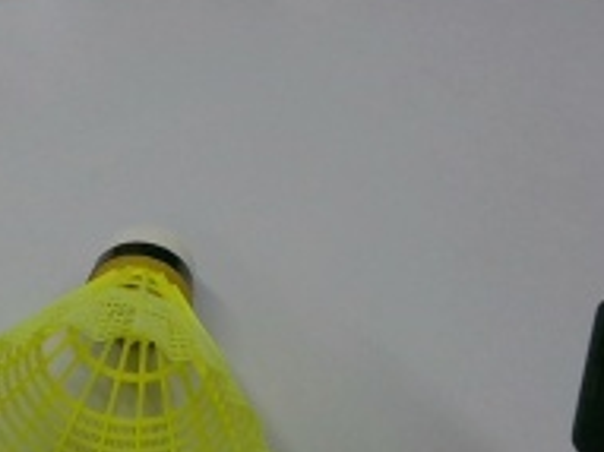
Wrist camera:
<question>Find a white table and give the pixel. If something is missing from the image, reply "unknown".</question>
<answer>(475, 188)</answer>
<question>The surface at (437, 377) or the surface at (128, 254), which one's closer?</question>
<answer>the surface at (128, 254)</answer>
